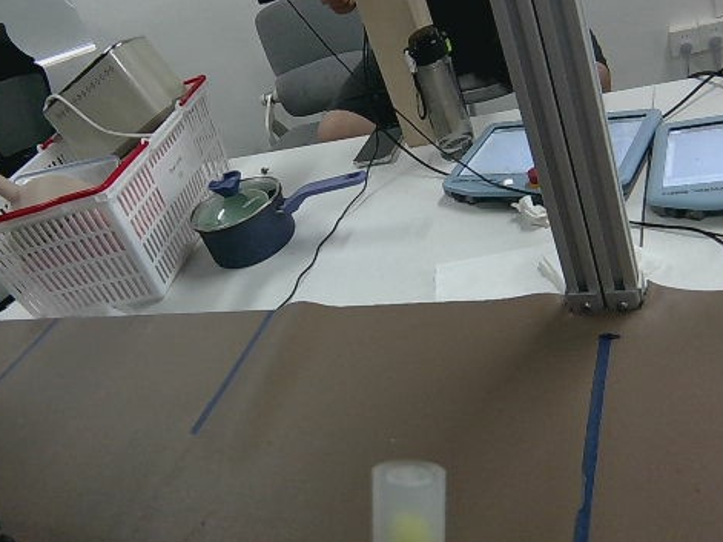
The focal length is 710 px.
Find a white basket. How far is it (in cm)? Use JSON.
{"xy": [109, 243], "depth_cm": 114.4}
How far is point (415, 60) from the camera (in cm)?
119.0
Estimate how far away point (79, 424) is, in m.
0.823
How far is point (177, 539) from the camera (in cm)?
62.4
